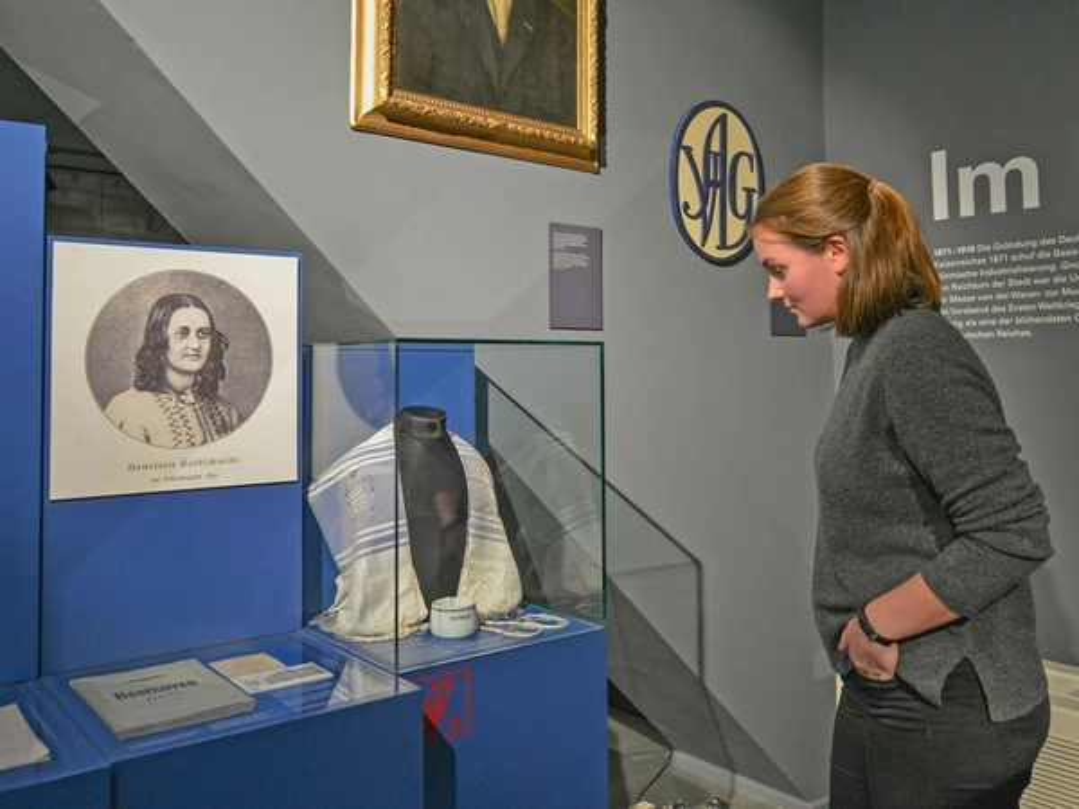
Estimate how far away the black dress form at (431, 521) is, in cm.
175.2
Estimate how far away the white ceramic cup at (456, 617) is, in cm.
169.9
